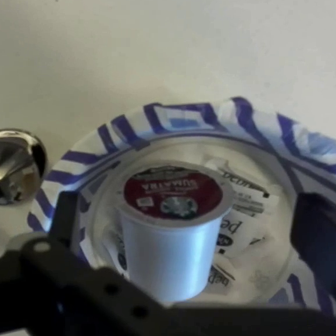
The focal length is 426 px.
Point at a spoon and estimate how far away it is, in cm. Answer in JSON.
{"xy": [3, 169], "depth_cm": 19.2}
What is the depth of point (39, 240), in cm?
11.8
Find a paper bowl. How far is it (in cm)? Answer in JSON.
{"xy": [335, 157], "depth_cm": 15.3}
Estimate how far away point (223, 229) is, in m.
0.20
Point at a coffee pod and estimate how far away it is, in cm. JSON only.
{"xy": [171, 250], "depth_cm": 16.8}
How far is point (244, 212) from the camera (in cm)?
19.9
